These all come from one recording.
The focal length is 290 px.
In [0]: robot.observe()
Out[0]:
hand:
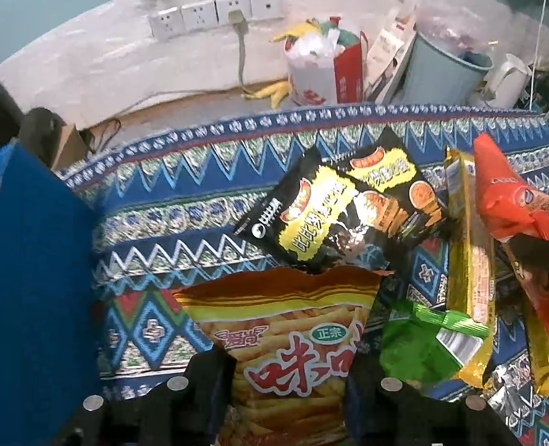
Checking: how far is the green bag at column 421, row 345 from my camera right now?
approximately 147 mm
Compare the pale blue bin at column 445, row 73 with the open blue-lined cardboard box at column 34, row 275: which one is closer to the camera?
the open blue-lined cardboard box
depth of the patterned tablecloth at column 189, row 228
approximately 220 mm
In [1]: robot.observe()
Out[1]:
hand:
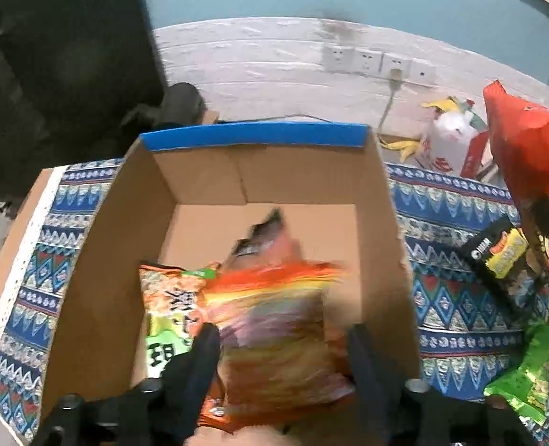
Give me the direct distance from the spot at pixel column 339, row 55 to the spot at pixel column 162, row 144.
approximately 675 mm
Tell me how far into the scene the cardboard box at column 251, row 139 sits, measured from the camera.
approximately 262 mm
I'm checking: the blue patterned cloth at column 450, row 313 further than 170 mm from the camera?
yes
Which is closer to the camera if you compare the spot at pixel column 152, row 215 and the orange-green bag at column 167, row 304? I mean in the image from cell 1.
the orange-green bag at column 167, row 304
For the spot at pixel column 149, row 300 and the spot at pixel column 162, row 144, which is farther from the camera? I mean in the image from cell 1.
the spot at pixel column 162, row 144
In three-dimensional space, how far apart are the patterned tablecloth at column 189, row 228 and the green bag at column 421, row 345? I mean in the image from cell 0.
approximately 185 mm
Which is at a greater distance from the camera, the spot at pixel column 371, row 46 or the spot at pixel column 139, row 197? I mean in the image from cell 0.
the spot at pixel column 371, row 46
